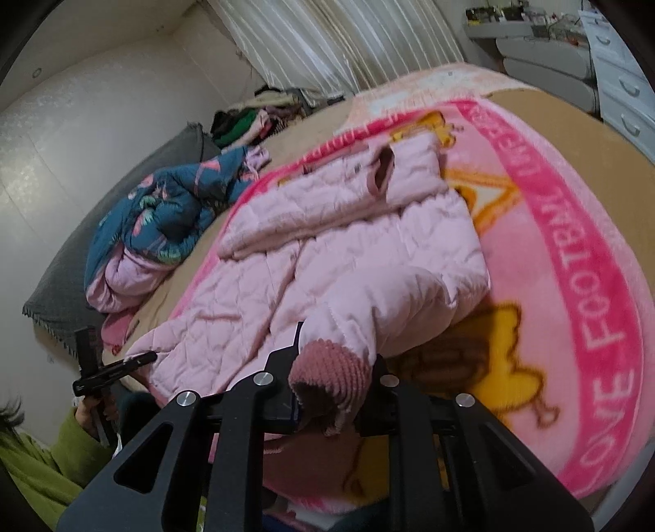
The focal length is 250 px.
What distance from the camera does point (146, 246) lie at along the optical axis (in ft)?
2.798

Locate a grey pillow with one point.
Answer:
[82,246]

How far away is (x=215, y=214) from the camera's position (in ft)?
3.470

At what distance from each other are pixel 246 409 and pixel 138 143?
2486 mm

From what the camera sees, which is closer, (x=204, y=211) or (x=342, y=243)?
(x=342, y=243)

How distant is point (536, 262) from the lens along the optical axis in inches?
7.93

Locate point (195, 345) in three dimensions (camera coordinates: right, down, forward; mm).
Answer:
(-213, 125, 361)

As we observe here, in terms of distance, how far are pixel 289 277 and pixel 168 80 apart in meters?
3.022

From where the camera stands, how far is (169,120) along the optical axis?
1.812m

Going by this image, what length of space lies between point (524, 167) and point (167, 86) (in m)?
3.103

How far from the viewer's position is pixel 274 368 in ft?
0.279

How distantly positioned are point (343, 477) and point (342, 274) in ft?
0.781

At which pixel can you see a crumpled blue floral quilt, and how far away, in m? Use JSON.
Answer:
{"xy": [164, 213], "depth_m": 0.919}

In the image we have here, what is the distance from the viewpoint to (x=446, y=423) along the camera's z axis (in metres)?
0.060

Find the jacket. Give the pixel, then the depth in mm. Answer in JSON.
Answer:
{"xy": [328, 254], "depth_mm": 363}

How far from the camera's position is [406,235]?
304mm

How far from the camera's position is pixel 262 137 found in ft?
6.471

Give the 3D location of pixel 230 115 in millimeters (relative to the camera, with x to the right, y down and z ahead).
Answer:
(-920, -1481, 1967)

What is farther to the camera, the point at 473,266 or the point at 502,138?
the point at 502,138

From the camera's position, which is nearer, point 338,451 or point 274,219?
point 338,451
